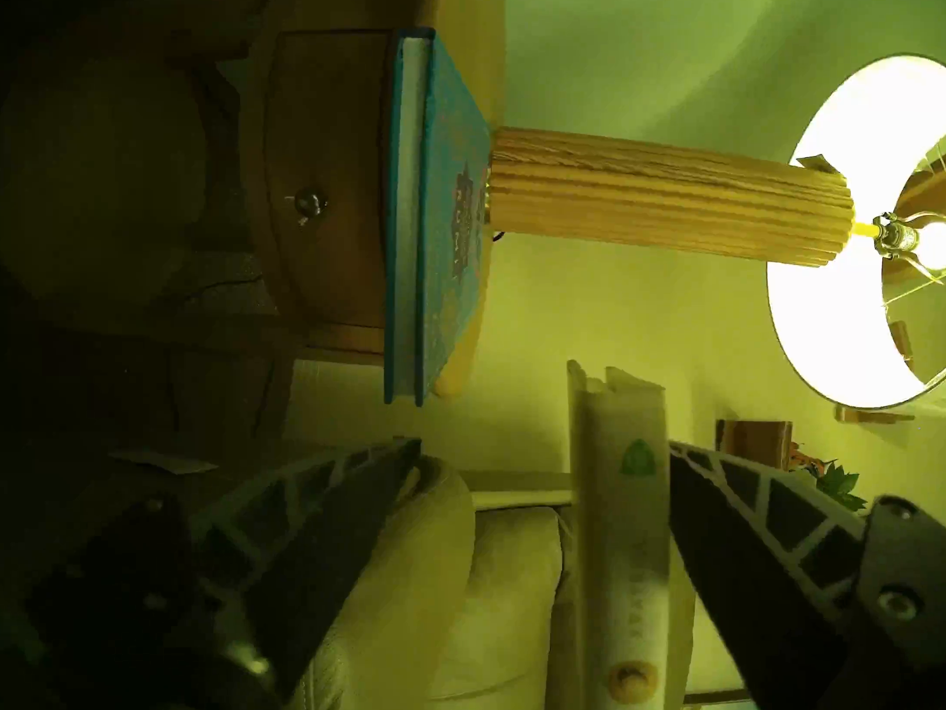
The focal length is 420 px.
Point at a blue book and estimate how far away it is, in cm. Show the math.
Position in the image: (441, 135)
Edges: (428, 391), (443, 47)
Size in pixels = √((443 − 428)² + (391 − 47)²) = 344 px
Real size ≈ 15.5 cm
Distance = focal length × real size ÷ size in pixels = 420 × 15.5 ÷ 344 = 18.9 cm
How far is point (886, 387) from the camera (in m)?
0.558
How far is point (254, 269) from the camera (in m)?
0.758
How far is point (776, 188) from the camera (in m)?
0.436
